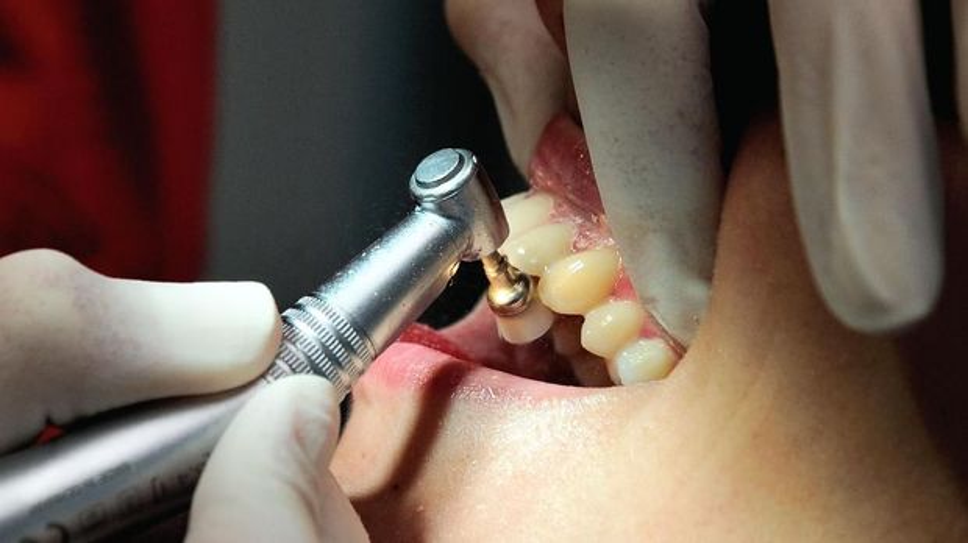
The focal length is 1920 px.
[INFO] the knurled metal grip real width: 1.7 centimeters.
